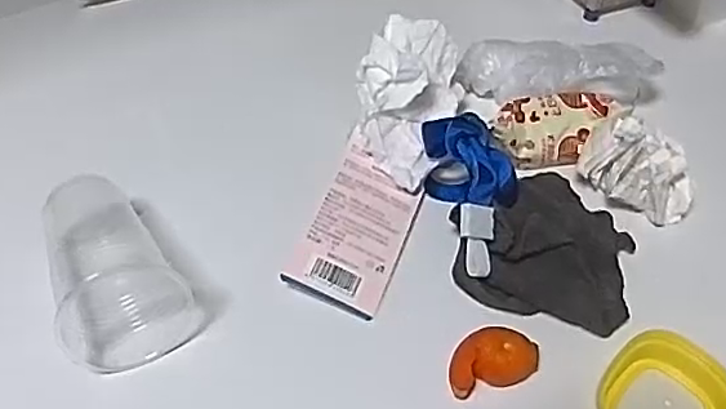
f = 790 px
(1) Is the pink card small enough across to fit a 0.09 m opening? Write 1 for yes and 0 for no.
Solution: 1
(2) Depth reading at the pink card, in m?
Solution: 0.432 m
